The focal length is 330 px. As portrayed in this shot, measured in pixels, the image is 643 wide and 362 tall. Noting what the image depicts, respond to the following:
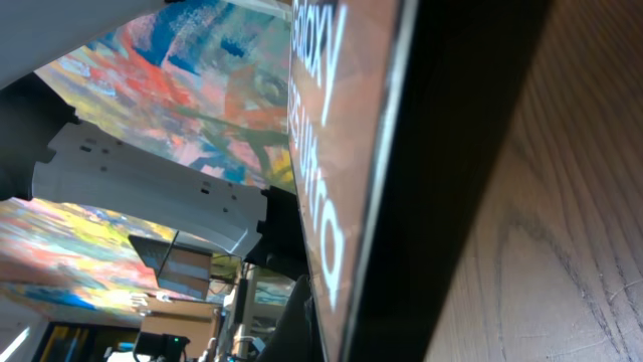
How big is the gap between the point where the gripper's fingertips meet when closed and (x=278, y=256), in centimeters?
25.2

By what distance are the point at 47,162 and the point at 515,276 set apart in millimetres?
359

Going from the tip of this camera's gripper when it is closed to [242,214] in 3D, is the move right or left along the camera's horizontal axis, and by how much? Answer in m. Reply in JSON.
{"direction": "left", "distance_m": 0.074}

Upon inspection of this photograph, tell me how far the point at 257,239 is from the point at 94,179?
0.492 ft

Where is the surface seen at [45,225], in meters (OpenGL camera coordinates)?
(-1.603, -0.274, -1.897)

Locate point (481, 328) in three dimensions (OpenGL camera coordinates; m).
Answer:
(0.124, -0.113, -0.245)

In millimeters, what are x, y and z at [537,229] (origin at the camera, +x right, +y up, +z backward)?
(148, -34, -219)

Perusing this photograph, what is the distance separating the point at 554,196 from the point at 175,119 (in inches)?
41.86

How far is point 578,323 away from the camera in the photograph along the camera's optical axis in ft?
0.602

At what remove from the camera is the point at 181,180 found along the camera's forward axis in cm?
30.0

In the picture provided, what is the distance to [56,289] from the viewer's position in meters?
3.099

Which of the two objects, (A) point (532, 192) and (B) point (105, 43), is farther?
(B) point (105, 43)

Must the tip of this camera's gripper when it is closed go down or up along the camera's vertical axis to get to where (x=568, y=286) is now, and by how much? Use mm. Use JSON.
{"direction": "down", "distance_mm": 29}

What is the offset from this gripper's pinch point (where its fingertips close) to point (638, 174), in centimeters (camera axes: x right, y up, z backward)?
(16.9, 3.7, -7.6)

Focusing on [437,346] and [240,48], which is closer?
[437,346]

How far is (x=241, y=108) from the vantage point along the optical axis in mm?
1001

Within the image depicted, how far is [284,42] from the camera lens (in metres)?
0.803

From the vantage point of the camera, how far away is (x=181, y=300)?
2936mm

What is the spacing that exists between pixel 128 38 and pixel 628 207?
3.190 feet

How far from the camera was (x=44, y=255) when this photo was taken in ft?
7.659

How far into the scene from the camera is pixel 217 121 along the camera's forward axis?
1.054m

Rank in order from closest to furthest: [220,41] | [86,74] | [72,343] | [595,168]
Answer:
[595,168], [220,41], [86,74], [72,343]

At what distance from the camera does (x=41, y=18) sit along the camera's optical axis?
17.5cm

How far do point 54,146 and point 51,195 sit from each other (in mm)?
41

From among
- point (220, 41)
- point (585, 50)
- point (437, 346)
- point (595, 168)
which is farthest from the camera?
point (220, 41)

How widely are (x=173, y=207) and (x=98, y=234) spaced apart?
6.884 feet

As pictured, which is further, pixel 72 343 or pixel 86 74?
pixel 72 343
